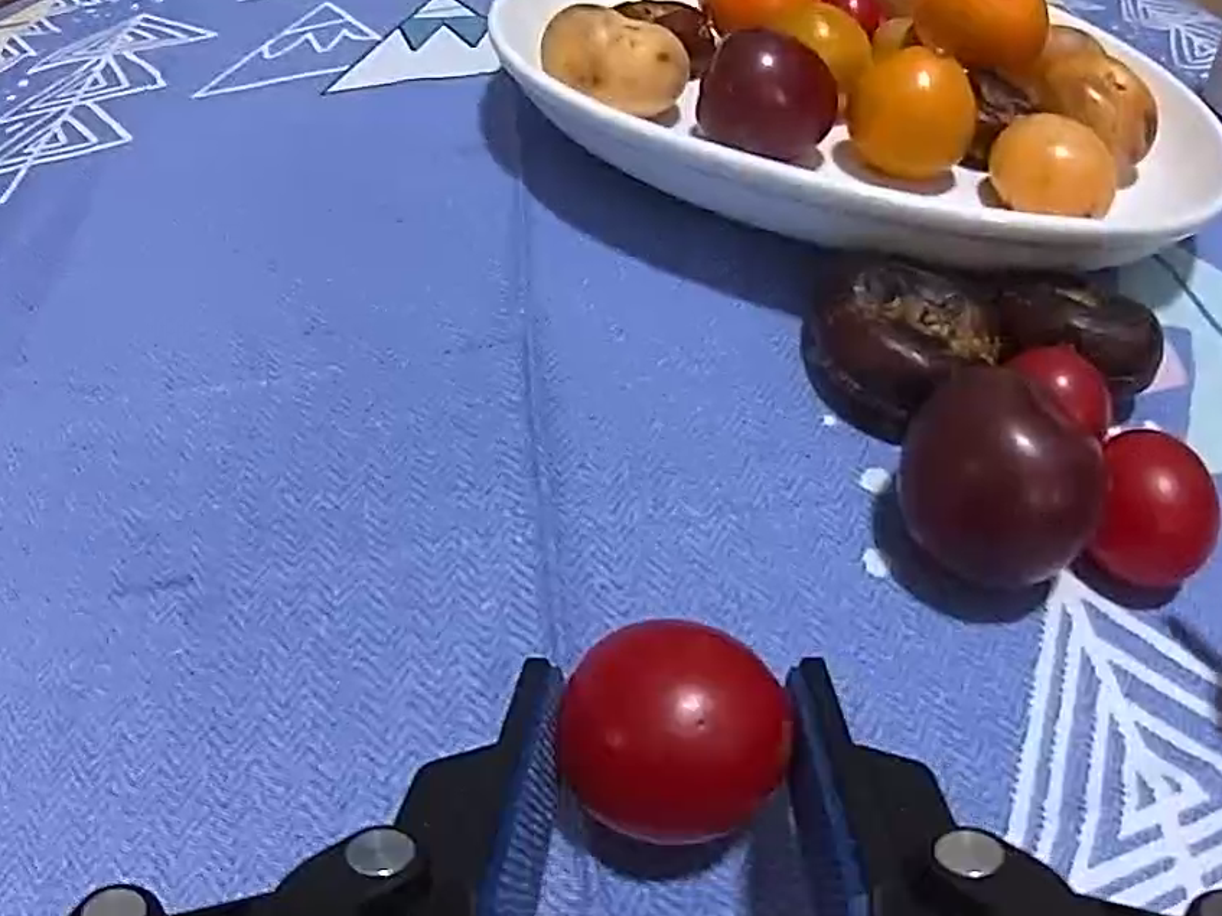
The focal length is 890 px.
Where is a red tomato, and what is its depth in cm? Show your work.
Location: (671, 719)
Endpoints: (563, 697), (783, 770)
Size in the image = sqrt((783 - 563)**2 + (770 - 697)**2) = 232 px
Actual size ~ 2.9 cm
Depth = focal length * actual size / size in the image = 890 * 2.9 / 232 = 11.1 cm
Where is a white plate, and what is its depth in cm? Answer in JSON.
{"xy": [1185, 179], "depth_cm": 25.0}
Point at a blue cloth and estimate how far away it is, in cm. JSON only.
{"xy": [326, 400], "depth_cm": 18.2}
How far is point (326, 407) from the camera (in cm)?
18.1
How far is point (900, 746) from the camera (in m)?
0.139
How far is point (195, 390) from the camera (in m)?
0.182
